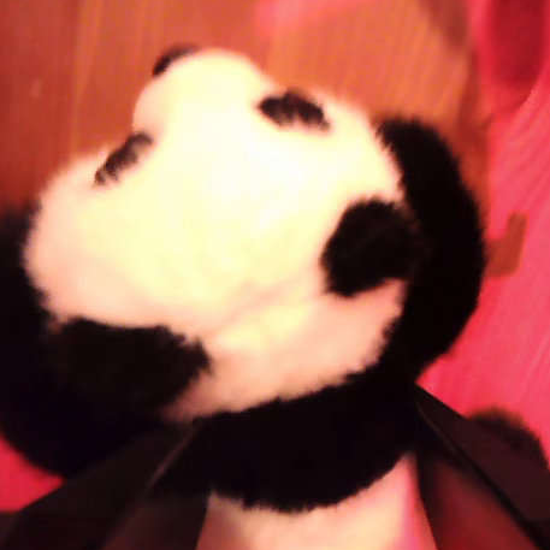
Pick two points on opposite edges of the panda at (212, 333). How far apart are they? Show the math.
Actual size ≈ 9.0 cm
Opposite edges: (187, 491), (255, 65)
Size in the image = √((255 - 187)² + (491 - 65)²) = 431 px
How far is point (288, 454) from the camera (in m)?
0.107
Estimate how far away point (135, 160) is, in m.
0.097
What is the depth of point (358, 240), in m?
0.098
